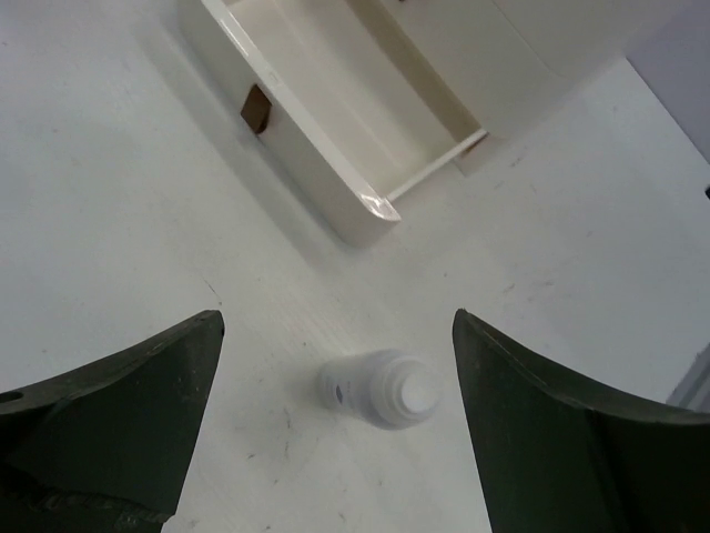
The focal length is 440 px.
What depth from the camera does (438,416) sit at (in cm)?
35.9

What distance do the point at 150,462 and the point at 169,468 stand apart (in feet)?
0.038

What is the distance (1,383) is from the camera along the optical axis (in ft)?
0.945

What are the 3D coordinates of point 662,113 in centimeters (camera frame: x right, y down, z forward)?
(36.5, -18.9, 50.9)

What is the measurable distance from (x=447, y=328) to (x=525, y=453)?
293 mm

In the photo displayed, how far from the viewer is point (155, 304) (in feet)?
1.060

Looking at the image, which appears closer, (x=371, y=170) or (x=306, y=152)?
(x=306, y=152)

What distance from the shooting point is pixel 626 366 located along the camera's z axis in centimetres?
41.6

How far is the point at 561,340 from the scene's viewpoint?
40.5 centimetres

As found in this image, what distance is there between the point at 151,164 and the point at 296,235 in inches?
5.04

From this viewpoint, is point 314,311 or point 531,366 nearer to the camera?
point 531,366

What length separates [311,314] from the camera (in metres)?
0.351

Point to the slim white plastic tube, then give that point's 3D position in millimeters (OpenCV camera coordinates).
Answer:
(383, 389), at (13, 55, 206)

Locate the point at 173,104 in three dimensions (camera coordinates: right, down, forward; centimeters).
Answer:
(-15.2, -14.0, 36.0)

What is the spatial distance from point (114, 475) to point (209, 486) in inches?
10.00

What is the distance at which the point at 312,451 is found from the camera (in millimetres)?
328

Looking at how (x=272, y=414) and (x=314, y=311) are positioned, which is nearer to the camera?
(x=272, y=414)

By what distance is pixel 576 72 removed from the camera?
0.883 feet
